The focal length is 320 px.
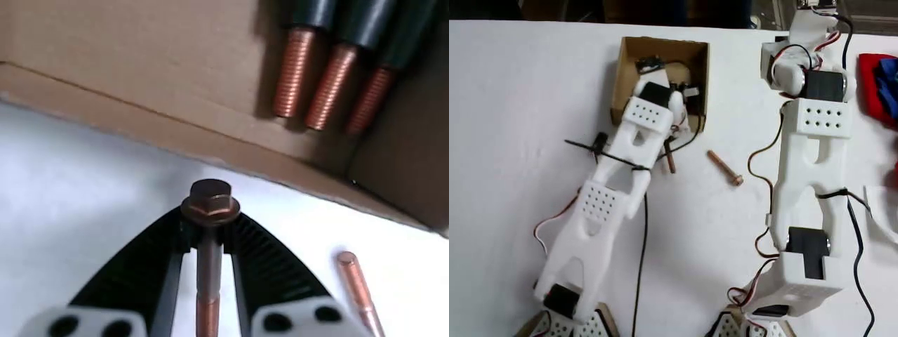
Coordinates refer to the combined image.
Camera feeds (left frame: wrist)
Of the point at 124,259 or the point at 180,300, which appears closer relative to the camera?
the point at 124,259

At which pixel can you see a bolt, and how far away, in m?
(210, 206), 0.114 m

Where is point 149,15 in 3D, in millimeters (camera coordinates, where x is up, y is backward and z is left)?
(56, -117, 27)

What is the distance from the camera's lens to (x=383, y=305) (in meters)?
0.169

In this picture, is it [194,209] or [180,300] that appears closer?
[194,209]

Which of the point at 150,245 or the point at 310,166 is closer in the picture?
the point at 150,245

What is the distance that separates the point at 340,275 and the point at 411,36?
0.366 ft

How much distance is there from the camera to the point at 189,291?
0.510ft

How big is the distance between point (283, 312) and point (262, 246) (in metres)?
0.033

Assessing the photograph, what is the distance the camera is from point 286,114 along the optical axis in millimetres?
123

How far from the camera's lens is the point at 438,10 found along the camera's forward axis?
0.111 meters

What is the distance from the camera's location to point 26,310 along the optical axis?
0.489 ft

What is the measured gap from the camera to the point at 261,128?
133 mm

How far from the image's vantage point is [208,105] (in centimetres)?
12.8

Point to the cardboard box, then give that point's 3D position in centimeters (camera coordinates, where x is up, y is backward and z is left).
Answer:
(133, 48), at (4.5, -11.9, 3.4)

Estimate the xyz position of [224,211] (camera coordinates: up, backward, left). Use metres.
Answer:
(-0.015, -0.117, 0.000)

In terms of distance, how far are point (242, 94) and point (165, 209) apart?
0.061 metres

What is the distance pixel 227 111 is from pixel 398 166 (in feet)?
0.218

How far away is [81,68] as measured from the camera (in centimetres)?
11.9
